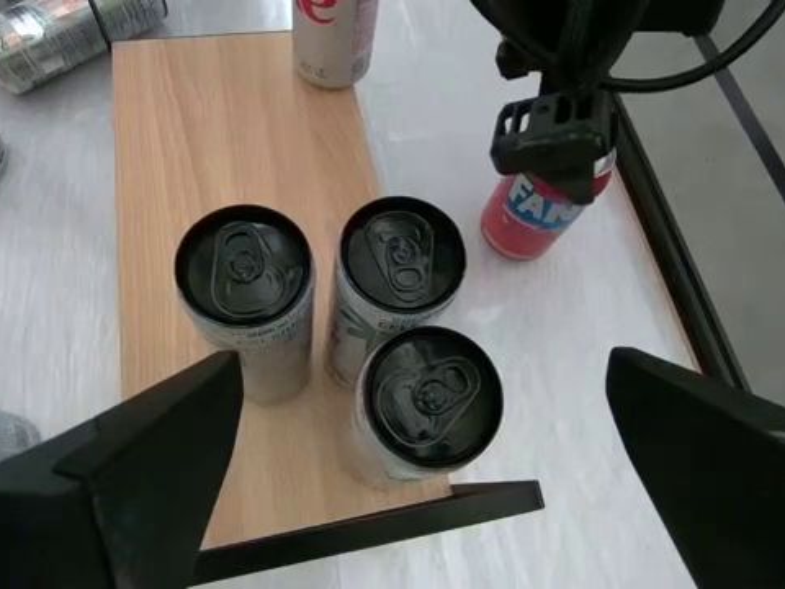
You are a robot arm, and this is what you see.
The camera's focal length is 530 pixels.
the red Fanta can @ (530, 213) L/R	right
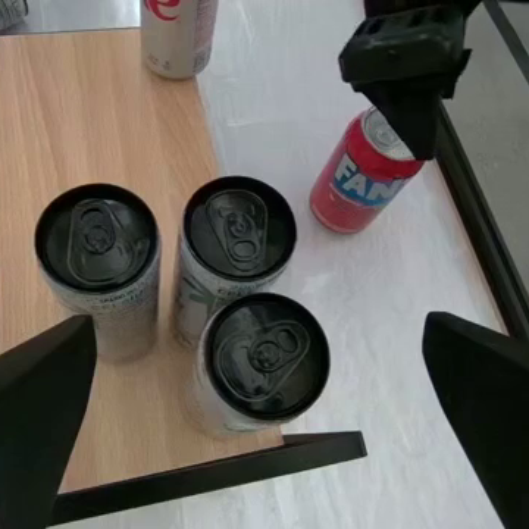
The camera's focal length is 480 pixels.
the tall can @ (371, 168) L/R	right
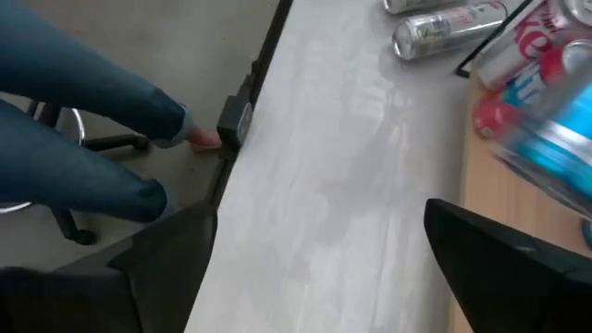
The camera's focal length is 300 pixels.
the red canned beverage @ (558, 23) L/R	right
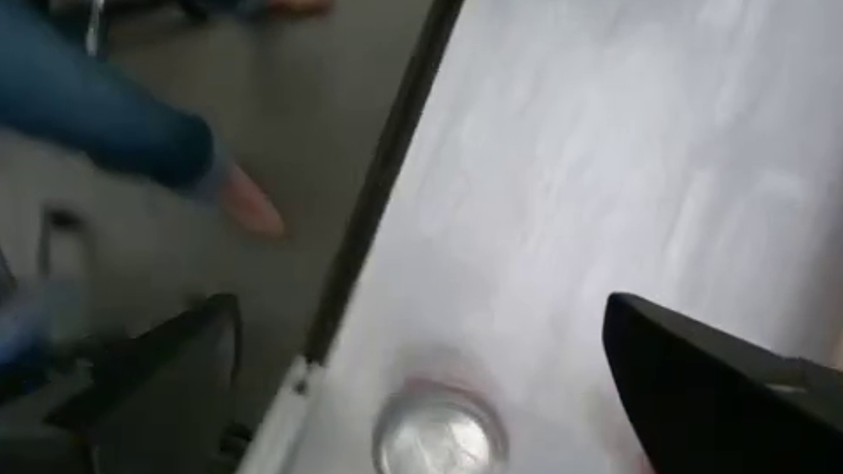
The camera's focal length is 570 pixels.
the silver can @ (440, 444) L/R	right
